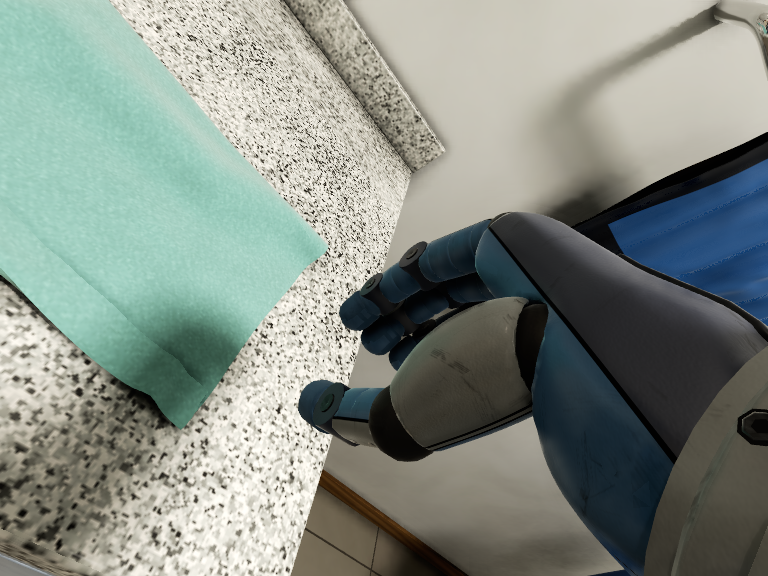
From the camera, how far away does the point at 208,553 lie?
7.83 inches

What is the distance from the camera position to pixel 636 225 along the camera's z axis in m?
0.530

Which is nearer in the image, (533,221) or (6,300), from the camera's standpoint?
(533,221)

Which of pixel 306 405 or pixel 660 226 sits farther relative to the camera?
pixel 660 226

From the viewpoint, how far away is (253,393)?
0.255m

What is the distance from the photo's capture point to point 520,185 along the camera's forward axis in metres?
0.629

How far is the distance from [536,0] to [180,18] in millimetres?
393

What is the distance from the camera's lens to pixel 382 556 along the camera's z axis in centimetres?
146.0

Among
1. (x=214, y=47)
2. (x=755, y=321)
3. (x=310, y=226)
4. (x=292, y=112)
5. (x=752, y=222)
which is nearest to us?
(x=755, y=321)

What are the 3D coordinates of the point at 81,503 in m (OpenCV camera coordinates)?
(-0.124, 0.088, 0.170)

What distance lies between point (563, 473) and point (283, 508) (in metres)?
0.217

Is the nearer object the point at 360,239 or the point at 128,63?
the point at 128,63

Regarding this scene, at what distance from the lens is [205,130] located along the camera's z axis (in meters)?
0.298

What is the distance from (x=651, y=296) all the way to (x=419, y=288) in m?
0.092

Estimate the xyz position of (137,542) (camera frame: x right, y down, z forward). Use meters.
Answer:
(-0.107, 0.110, 0.179)

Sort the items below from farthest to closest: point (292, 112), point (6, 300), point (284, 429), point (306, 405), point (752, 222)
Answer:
1. point (752, 222)
2. point (292, 112)
3. point (284, 429)
4. point (6, 300)
5. point (306, 405)

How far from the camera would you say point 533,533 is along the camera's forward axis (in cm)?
134.1

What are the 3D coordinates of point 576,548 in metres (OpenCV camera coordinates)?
(0.630, 0.852, 1.354)

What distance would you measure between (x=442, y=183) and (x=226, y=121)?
0.381 meters

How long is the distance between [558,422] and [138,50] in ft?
1.112

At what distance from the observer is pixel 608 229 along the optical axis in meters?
0.545

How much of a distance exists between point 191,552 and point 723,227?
2.066 ft

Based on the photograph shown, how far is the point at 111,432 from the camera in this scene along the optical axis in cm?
18.8
